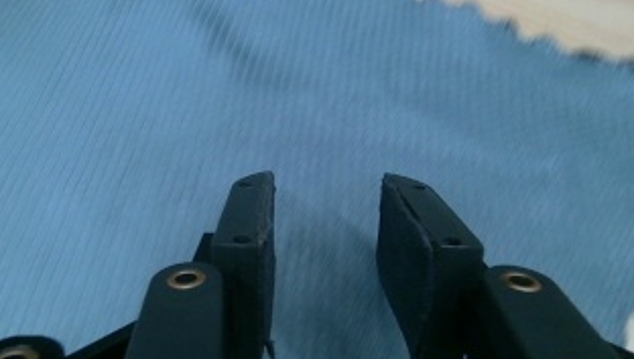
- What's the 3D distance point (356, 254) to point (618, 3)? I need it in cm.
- approx. 14.0 centimetres
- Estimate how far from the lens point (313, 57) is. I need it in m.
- approx. 0.148 metres
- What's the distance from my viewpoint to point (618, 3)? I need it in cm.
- approx. 16.8 centimetres
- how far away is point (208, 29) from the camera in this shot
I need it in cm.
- approx. 15.3 centimetres
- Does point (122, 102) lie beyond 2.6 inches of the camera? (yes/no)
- yes
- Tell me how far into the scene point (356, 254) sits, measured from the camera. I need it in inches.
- approx. 4.5 inches
